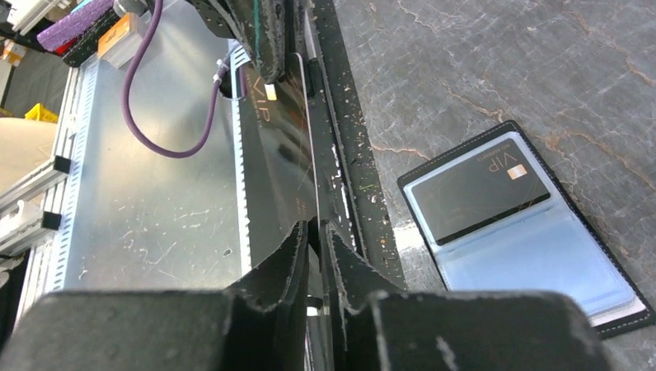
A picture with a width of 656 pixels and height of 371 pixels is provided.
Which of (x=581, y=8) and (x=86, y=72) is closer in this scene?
(x=581, y=8)

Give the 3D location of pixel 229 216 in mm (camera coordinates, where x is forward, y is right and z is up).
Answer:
(397, -110, -35)

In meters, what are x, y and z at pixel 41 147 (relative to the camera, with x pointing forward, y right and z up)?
(1.072, -0.891, 0.117)

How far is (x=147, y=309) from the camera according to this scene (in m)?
0.032

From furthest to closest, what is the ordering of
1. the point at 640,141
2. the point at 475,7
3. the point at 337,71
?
1. the point at 337,71
2. the point at 475,7
3. the point at 640,141

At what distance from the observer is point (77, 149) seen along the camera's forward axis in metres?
0.635

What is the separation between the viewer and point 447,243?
272mm

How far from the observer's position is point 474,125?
301 mm

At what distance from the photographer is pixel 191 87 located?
519 millimetres

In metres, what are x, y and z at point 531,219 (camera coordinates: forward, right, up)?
(0.250, 0.142, -0.024)

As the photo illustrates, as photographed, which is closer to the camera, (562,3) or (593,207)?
(593,207)

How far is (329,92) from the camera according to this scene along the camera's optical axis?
1.290 ft

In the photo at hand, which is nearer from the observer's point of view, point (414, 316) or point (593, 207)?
point (414, 316)

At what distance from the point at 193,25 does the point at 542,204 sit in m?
0.566

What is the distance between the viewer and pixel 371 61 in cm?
37.6

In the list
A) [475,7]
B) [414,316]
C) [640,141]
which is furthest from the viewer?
[475,7]

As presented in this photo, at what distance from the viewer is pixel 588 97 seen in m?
0.266

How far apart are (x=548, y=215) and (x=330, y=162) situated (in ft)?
0.623

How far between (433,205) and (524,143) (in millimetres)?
81

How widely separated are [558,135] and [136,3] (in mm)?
721

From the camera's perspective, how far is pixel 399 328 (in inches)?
1.25

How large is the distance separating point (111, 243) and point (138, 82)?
286 millimetres

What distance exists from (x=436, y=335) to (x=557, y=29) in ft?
1.136
